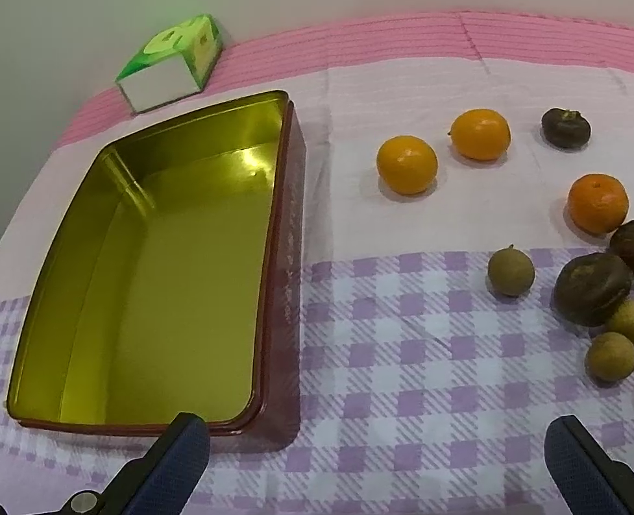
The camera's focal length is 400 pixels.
distance from camera to the dark fruit at (566, 128): 0.235 metres
farther target (the spot at pixel (373, 423), the open tin at (147, 277)): the open tin at (147, 277)
range to the tablecloth at (439, 368): 0.178 metres
